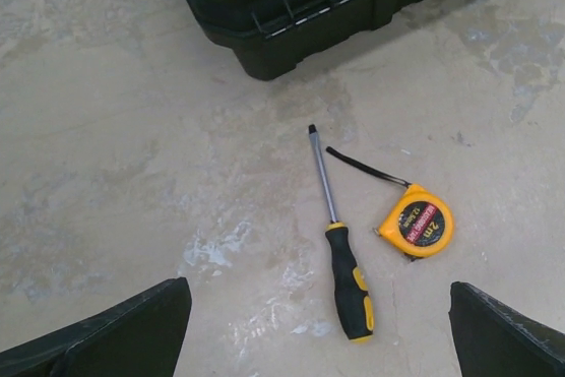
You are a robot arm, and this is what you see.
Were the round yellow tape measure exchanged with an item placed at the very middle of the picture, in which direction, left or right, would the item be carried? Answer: Right
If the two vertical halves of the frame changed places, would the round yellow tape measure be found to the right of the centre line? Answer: No
